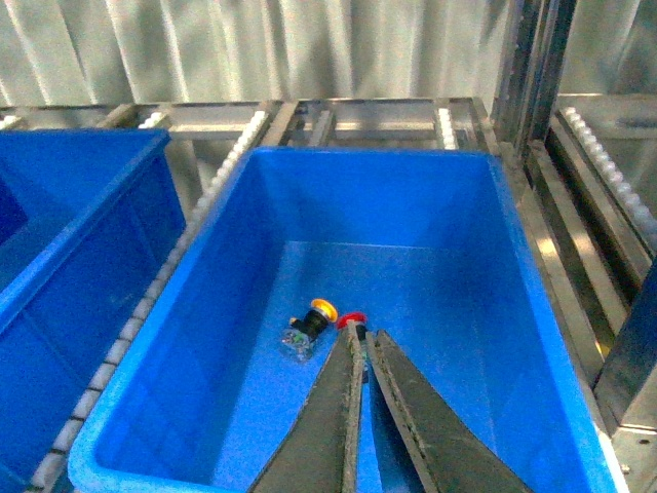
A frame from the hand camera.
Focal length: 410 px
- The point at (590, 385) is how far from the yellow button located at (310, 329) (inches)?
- around 12.5 inches
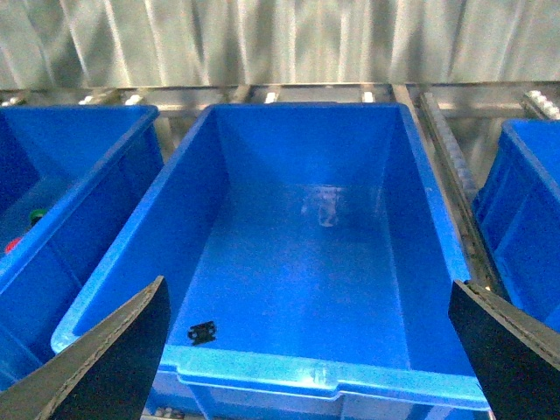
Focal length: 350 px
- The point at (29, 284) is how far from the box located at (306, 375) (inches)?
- around 12.9 inches
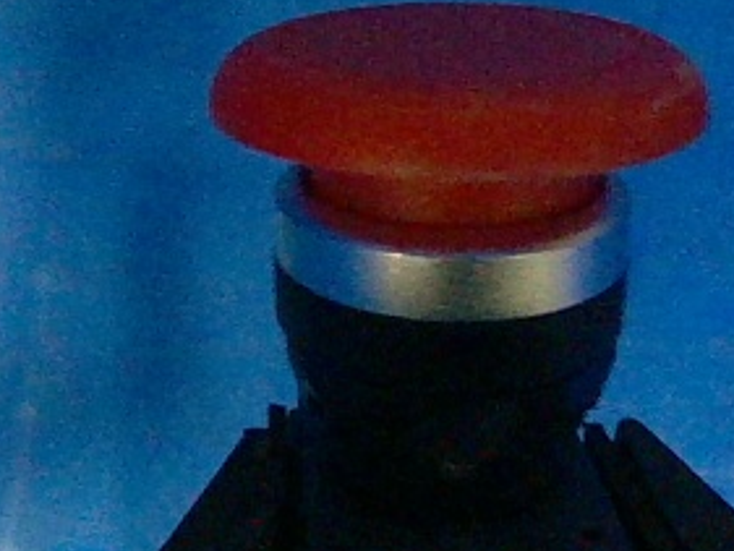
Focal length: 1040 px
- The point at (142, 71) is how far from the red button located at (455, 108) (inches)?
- around 5.1 inches
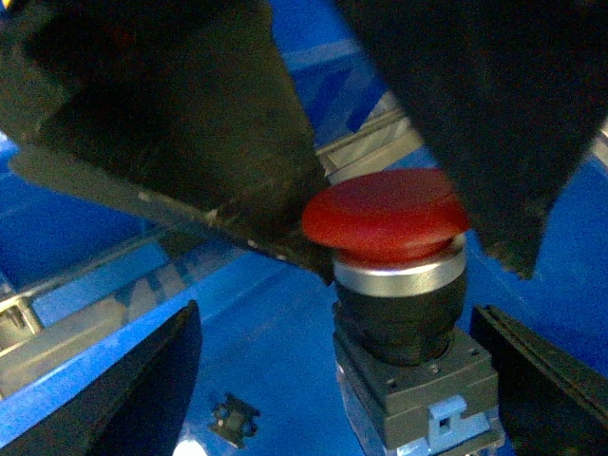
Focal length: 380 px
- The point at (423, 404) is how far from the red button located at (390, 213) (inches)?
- around 1.6 inches
